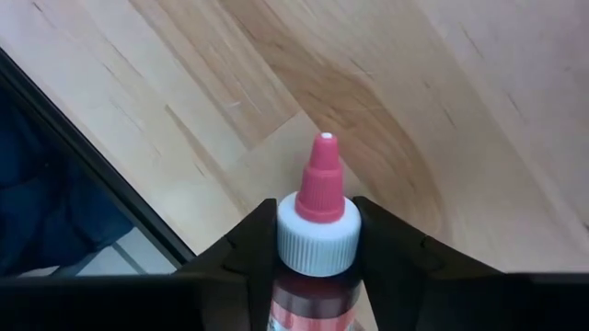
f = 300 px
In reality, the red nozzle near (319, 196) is 1.2 cm wide.
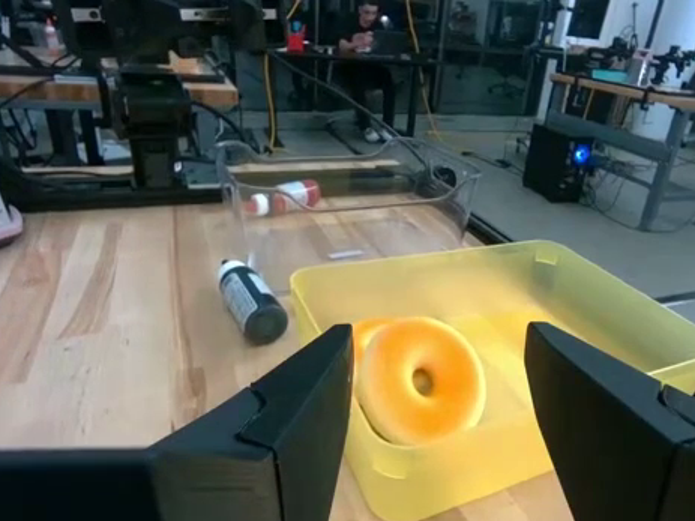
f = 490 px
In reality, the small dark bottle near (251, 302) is 3.4 cm wide.
